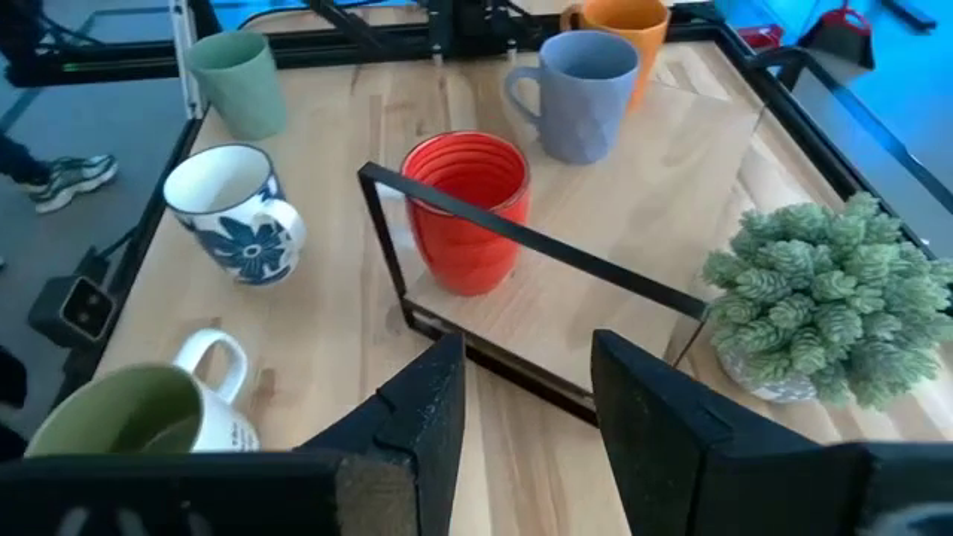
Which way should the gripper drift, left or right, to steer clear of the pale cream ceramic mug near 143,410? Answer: right
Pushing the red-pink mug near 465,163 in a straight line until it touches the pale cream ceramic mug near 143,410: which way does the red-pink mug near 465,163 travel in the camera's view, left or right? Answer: left
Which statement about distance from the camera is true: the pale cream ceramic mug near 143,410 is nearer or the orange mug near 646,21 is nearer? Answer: the pale cream ceramic mug is nearer
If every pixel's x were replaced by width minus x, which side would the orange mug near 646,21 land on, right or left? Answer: left
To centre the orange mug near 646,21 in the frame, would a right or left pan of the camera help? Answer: right
